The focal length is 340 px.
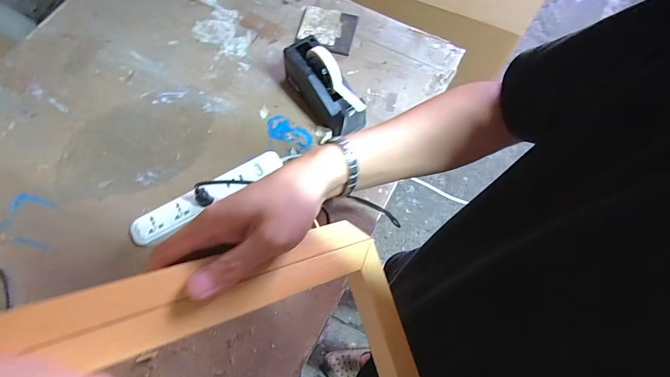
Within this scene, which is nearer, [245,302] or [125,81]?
[245,302]

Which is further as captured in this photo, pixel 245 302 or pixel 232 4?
pixel 232 4

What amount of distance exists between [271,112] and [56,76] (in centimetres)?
48.9

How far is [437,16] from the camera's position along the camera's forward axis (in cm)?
150.5

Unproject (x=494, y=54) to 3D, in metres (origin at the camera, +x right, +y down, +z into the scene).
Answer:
(0.741, -0.620, 1.582)

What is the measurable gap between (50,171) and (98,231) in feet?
0.604

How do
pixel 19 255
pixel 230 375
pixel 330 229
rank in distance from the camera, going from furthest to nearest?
pixel 19 255
pixel 230 375
pixel 330 229

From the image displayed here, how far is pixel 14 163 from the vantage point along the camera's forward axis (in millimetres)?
679

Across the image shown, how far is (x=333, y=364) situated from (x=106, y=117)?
41.45 inches

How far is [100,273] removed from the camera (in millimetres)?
587

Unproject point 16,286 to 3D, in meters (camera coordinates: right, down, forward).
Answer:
(-0.558, 0.172, 0.596)

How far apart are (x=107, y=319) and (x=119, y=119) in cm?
65.2

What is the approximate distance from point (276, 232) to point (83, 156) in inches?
26.09

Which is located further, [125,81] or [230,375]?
[125,81]

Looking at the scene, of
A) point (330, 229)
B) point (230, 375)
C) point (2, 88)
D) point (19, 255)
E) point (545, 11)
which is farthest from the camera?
point (545, 11)

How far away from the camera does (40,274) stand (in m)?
0.602

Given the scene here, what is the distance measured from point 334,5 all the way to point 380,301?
0.767 meters

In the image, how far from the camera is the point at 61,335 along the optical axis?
0.190 meters

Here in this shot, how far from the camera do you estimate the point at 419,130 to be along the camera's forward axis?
12.26 inches

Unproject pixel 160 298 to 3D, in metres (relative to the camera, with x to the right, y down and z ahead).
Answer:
(-0.112, 0.070, 0.219)

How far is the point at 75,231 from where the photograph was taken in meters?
0.628

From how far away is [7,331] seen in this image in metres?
0.181

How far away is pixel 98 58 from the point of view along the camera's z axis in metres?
0.771
